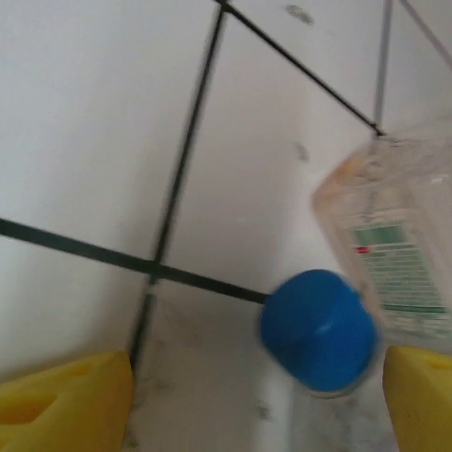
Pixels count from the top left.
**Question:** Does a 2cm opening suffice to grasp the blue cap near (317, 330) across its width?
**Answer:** no

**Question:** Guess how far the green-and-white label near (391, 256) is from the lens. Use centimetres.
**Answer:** ~13.5cm

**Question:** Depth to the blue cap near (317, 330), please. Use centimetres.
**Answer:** ~9.4cm

